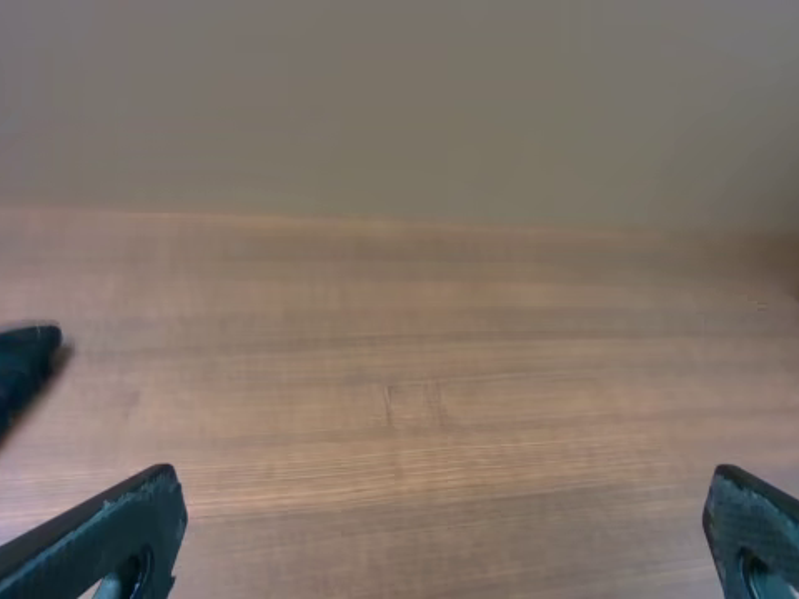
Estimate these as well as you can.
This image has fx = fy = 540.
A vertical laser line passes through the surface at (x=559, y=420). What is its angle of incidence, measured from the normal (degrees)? 0°
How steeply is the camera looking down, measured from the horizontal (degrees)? 33°
